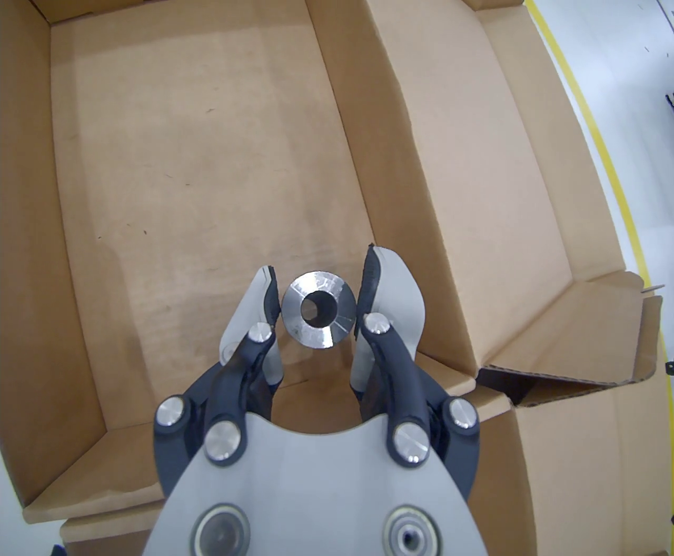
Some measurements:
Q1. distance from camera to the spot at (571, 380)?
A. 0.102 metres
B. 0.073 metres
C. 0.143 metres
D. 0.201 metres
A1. A. 0.102 metres

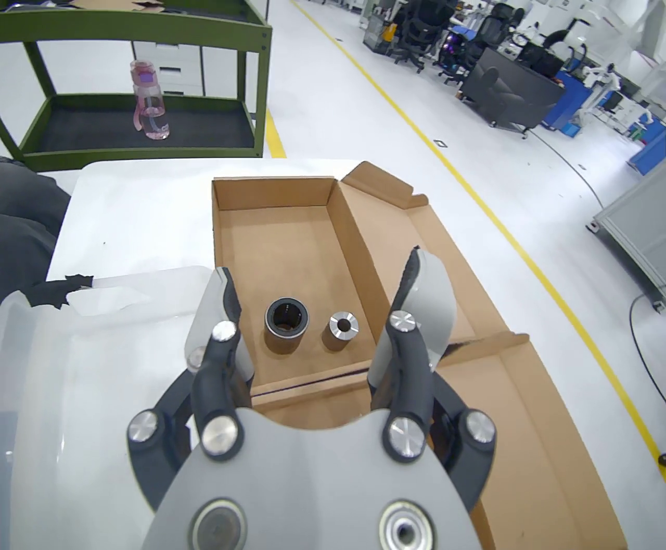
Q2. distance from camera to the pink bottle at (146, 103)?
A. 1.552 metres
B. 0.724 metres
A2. B. 0.724 metres

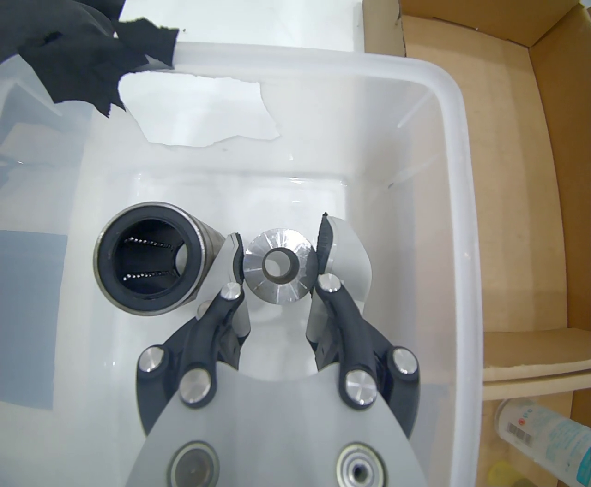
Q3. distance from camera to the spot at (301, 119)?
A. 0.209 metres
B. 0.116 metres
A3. B. 0.116 metres

